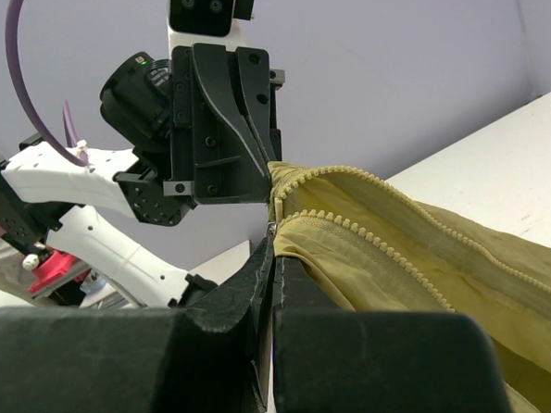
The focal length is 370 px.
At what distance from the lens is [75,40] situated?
624 millimetres

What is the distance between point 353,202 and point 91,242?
446 mm

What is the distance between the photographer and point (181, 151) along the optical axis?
0.238m

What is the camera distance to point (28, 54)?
62.9cm

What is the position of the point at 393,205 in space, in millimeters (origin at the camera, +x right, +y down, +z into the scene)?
(53, -1, 163)

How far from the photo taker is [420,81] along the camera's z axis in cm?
72.7

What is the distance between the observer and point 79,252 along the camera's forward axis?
50.4 centimetres

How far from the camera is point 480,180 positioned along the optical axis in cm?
61.7

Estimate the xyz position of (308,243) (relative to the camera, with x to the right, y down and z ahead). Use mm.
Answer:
(12, 13, 132)

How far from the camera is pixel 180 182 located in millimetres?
234

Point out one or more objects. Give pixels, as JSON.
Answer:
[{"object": "jacket", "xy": [432, 258]}]

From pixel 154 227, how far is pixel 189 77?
669mm

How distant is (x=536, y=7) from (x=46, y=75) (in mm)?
885

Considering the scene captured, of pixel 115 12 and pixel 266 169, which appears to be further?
pixel 115 12

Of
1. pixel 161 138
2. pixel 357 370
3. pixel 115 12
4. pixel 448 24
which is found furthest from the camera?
pixel 448 24

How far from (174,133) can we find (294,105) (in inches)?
20.91

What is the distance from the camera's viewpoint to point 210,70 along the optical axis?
21.8cm

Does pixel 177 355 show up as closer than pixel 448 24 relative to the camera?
Yes
